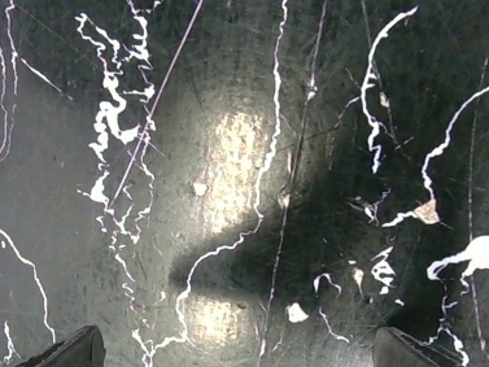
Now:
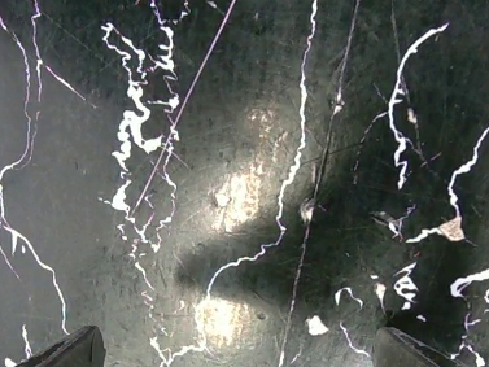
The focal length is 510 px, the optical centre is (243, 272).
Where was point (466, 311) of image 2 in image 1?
[443, 294]
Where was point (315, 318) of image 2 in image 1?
[295, 305]
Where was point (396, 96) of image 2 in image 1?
[368, 81]
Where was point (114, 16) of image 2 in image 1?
[88, 6]
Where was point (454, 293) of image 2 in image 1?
[431, 276]
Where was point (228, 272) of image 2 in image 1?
[208, 262]
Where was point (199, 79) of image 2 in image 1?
[173, 68]
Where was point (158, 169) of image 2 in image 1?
[136, 159]
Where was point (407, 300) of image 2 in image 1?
[385, 284]
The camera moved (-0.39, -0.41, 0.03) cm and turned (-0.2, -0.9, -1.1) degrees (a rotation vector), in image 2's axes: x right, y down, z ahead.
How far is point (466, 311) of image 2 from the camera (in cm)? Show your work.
In image 1: (443, 294)
Lens distortion: small
Without the rotation = (443, 294) rotated by (0.2, 0.9, 1.1) degrees = (452, 296)
Shift in y = 296 − 311 = -15 px
Pixels from centre = 296 − 272 = 24 px
Depth = (focal length × move down − pixels from centre × move ahead) / shift = (510 × (-0.41) − 24 × 0.03) / (-15) = (-209.1 − 0.72) / (-15) = -209.82 / (-15) = 14.0 cm
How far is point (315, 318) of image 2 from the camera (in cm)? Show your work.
In image 1: (295, 305)
Lens distortion: small
Without the rotation = (295, 305) rotated by (0.2, 0.9, 1.1) degrees = (302, 304)
Shift in y = 304 − 318 = -14 px
Pixels from centre = 304 − 272 = 32 px
Depth = (focal length × move down − pixels from centre × move ahead) / shift = (510 × (-0.41) − 32 × 0.03) / (-14) = (-209.1 − 0.96) / (-14) = -210.06 / (-14) = 15.0 cm
